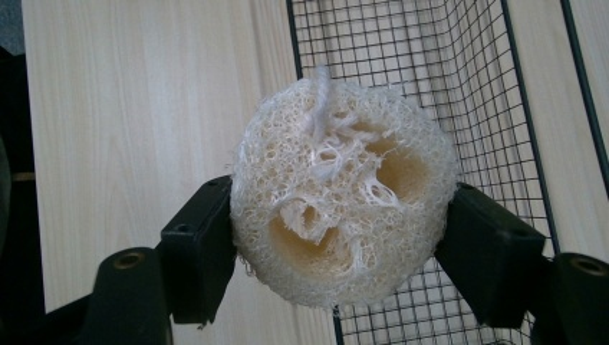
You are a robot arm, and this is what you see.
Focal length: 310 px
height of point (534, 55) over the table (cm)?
0.0 cm
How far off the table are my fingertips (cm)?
16.2 cm
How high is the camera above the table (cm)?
27.4 cm
